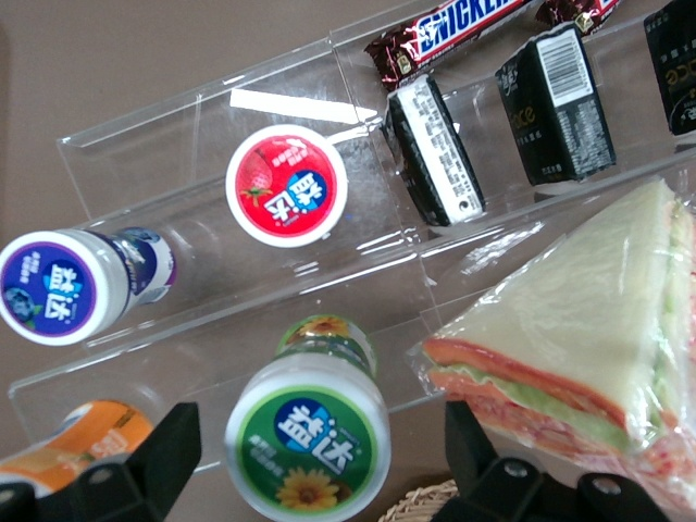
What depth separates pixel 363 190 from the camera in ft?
1.146

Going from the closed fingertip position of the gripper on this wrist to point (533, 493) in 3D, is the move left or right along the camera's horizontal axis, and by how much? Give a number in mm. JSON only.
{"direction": "right", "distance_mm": 48}

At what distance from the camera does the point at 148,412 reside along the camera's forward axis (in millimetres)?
223

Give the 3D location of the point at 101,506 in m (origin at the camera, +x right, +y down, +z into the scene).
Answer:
(-0.052, 0.050, 0.085)

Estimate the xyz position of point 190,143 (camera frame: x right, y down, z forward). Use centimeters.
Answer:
(-13.7, -10.0, 35.3)

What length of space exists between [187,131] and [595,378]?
0.345 meters

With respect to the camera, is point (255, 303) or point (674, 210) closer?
point (674, 210)

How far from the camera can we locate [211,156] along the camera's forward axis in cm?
35.3

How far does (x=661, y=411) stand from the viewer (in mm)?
110

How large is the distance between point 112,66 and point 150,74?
33 millimetres

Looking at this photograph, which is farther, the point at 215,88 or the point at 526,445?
the point at 215,88

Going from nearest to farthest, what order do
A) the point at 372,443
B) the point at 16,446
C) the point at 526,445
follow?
the point at 372,443 → the point at 526,445 → the point at 16,446

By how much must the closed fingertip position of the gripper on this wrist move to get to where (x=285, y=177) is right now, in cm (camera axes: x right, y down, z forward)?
(-2.0, -9.1, 3.1)

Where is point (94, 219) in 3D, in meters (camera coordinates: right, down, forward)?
(-0.225, -0.037, 0.362)

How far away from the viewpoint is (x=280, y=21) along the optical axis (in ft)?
1.119

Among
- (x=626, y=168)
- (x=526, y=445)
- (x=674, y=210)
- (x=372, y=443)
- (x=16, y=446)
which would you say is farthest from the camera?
(x=16, y=446)

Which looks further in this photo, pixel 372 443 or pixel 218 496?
pixel 218 496

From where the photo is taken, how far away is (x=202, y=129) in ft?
1.153

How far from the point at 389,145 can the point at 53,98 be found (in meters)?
0.303

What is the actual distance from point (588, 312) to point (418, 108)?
0.409 feet

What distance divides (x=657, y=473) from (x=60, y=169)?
17.22 inches

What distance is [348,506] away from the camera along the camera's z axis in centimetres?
13.7

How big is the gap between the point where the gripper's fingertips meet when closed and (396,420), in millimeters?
240

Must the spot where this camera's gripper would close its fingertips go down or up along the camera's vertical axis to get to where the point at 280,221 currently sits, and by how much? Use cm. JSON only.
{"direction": "up", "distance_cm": 7.2}

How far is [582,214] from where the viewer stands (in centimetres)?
21.4

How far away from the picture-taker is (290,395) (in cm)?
13.3

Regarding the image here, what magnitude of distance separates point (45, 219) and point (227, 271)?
16.7cm
